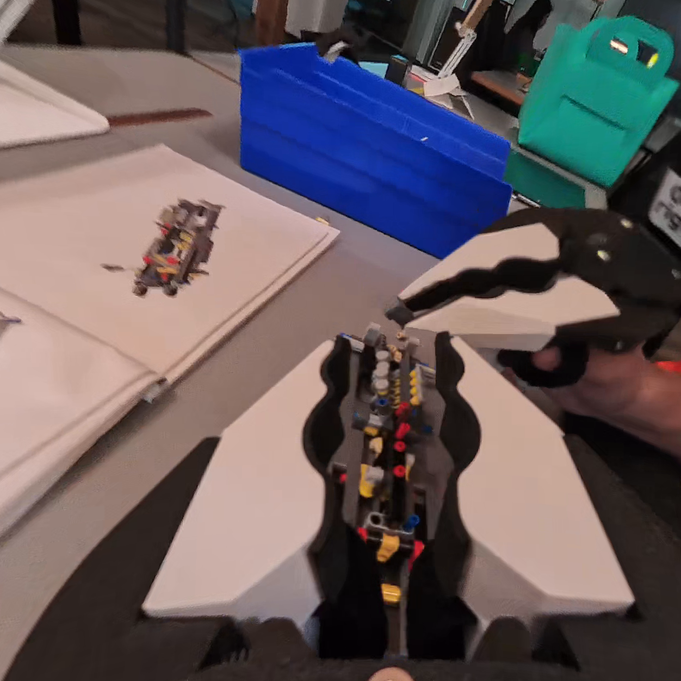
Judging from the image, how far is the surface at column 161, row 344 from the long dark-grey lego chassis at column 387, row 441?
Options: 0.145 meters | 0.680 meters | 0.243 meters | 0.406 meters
0.145 meters
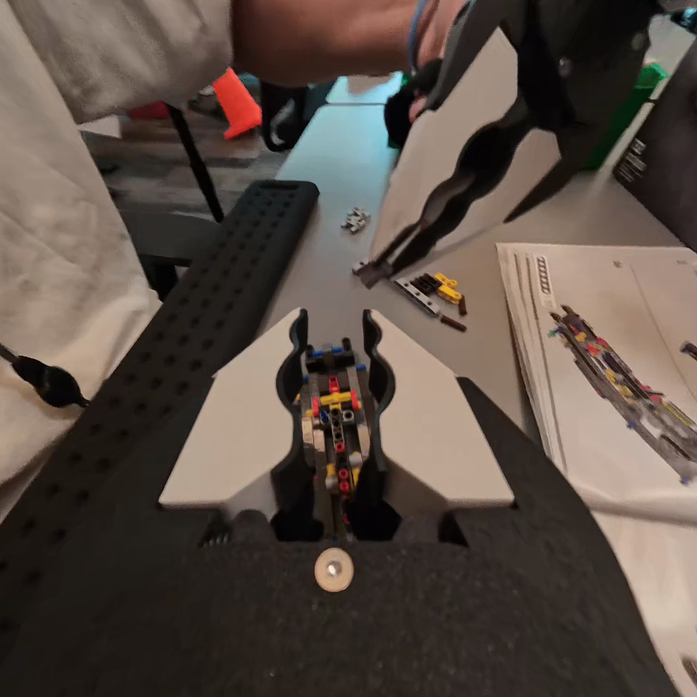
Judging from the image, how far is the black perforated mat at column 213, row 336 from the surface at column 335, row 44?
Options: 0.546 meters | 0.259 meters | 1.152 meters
0.259 meters
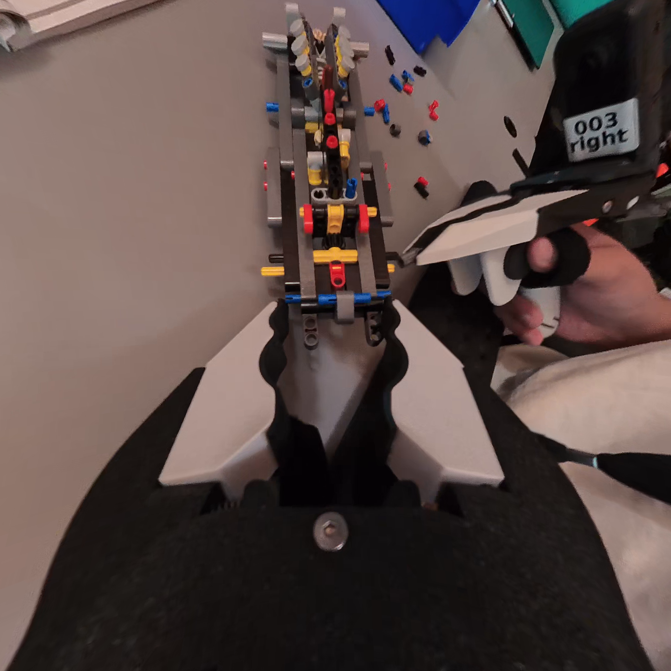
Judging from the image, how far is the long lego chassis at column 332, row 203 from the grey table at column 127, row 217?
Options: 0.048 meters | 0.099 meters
0.099 meters
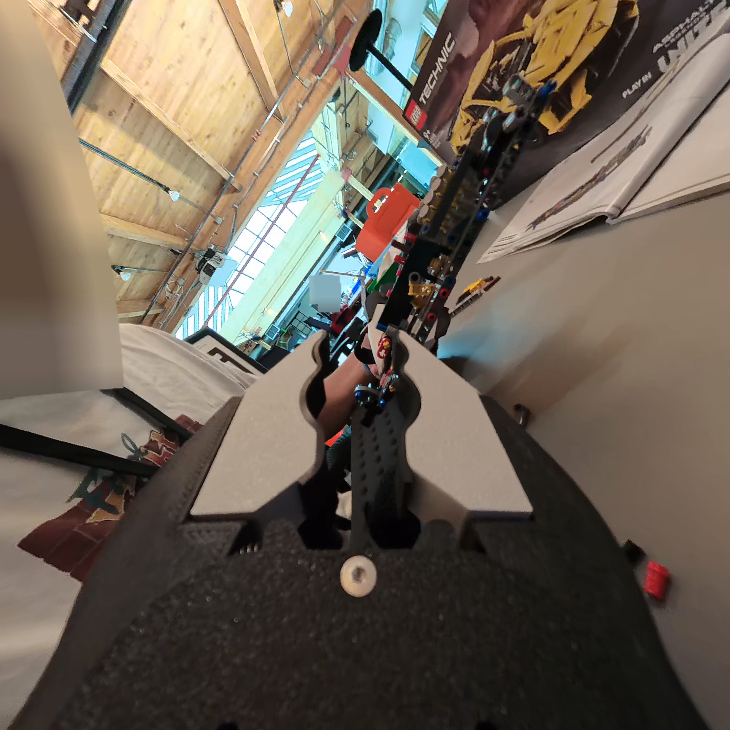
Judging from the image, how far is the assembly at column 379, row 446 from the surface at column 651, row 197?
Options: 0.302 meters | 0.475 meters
0.302 meters
